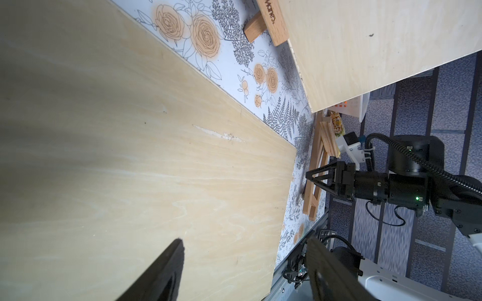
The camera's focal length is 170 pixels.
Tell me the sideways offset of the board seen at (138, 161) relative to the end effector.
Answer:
Best guess: 8.7 cm left.
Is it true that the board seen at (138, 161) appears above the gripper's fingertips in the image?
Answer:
Yes.
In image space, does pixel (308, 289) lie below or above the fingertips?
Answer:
Pixel (308, 289) appears below the fingertips in the picture.
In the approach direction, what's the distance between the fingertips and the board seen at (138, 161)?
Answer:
Something like 5.8 cm.
